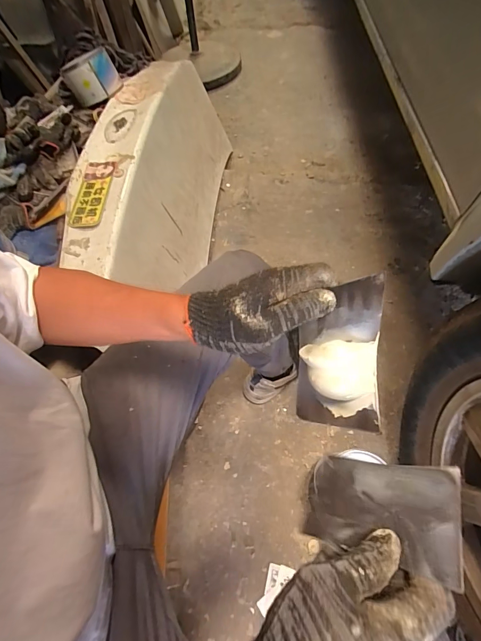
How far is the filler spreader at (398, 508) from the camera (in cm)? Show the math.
Edge pixels: (303, 525), (462, 525)
True size: about 12.4 cm
Apparent size = 462 - 303 = 159 px
Focal length: about 350 px
Depth = focal length * true size / apparent size = 350 * 12.4 / 159 = 27.3 cm
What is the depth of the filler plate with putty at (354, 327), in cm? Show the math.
Edge pixels: (357, 279), (351, 429)
True size: about 12.7 cm
Apparent size = sqrt((357 - 351)^2 + (429 - 279)^2) = 150 px
Depth = focal length * true size / apparent size = 350 * 12.7 / 150 = 29.6 cm
